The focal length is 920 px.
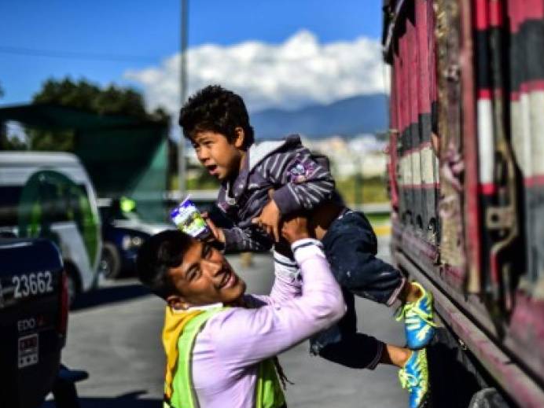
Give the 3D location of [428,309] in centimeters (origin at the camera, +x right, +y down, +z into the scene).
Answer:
(65, 43, 376)

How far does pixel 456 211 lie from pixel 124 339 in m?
9.75

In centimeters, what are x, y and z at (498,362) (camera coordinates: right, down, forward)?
(63, 44, 252)

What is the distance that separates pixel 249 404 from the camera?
292cm

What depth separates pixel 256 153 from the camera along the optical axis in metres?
3.77

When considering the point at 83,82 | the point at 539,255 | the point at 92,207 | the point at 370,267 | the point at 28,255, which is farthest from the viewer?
the point at 83,82

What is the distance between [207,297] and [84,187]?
12074mm

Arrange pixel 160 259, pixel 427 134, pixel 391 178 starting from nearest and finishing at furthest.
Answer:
pixel 160 259 < pixel 427 134 < pixel 391 178

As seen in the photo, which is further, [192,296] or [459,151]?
[192,296]

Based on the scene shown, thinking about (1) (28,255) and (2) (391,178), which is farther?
(2) (391,178)

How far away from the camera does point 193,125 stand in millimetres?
3822

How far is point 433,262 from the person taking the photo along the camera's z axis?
4.13 m

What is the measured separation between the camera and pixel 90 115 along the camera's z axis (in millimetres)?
19416

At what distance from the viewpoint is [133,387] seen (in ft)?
29.1

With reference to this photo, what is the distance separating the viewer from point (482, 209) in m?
2.23

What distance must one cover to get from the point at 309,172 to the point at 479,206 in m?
1.39

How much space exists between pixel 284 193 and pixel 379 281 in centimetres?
59

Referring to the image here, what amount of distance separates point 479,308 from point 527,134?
0.85 m

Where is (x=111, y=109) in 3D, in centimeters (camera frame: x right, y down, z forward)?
(-883, -518, 5088)

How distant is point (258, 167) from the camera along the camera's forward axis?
12.4 feet

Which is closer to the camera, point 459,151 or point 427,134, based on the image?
point 459,151

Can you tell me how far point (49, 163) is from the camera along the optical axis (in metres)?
14.2

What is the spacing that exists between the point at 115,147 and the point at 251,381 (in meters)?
19.5
